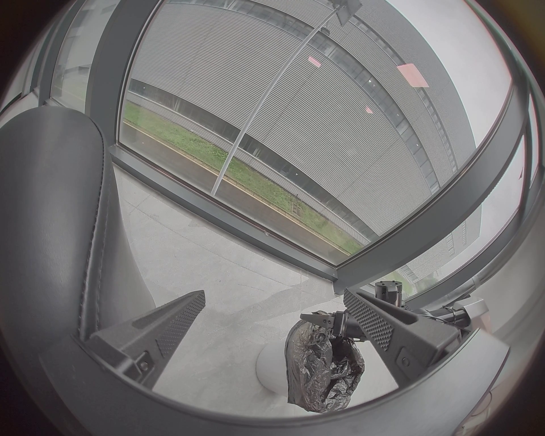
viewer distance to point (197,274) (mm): 432
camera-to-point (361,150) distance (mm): 480
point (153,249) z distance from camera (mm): 392
